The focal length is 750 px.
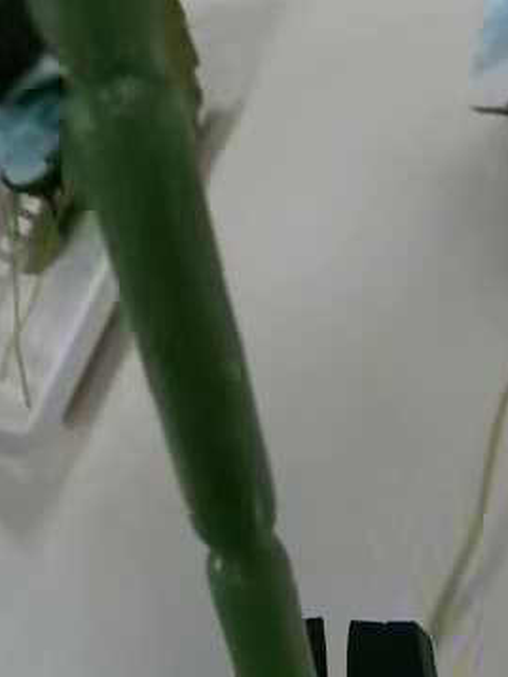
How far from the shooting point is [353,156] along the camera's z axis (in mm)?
485

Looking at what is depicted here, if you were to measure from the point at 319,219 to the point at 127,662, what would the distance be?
0.971ft

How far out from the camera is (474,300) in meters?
0.370

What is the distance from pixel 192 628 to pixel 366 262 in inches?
9.09

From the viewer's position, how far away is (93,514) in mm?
554

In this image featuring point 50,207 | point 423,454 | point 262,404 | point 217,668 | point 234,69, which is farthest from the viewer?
point 50,207

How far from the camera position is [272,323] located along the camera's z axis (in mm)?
484

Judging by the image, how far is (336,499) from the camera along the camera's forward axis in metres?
0.392

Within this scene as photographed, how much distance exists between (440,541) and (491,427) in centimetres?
5.6

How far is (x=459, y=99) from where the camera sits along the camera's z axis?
1.412 feet

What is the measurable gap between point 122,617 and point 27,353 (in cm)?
31.5

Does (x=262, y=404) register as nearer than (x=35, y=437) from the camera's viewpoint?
Yes

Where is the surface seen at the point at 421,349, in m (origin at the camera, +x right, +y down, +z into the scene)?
(0.087, 0.006, 0.384)

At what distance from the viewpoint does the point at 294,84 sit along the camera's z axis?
57.3 centimetres

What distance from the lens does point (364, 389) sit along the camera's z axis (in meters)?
0.404

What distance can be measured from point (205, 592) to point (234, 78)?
1.404 feet

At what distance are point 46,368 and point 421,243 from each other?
0.392m

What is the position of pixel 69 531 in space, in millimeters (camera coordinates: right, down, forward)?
(-133, 140, 570)

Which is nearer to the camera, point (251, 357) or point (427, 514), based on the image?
point (427, 514)

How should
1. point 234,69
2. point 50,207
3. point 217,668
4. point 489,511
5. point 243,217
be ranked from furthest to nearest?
point 50,207 > point 234,69 > point 243,217 > point 217,668 > point 489,511

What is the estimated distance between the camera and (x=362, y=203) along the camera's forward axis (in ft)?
1.511

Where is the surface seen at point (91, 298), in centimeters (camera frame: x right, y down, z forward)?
(-12.6, -3.2, 59.6)

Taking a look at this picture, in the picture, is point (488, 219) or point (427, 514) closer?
point (427, 514)
